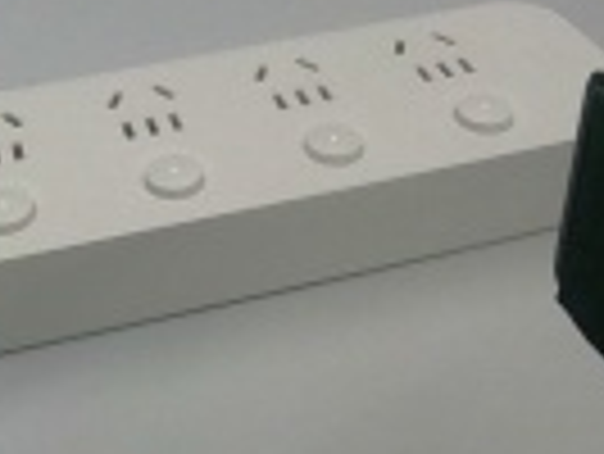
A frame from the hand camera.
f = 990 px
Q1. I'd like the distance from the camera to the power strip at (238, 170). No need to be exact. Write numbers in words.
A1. twenty-five centimetres

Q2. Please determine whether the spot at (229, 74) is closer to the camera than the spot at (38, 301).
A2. no

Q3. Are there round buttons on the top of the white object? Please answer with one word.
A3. Yes

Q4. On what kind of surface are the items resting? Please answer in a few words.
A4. A plain, light grey surface

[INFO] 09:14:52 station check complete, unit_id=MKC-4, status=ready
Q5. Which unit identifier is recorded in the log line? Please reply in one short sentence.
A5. The recorded unit identifier is MKC-4.

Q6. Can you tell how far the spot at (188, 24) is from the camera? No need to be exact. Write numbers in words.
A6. thirty-six centimetres

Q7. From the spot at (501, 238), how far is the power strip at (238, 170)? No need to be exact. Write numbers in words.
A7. eight centimetres

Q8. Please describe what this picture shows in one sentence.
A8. The picture shows a white power strip with several sockets and round buttons lying on a plain surface, with part of a dark object visible at the right edge.

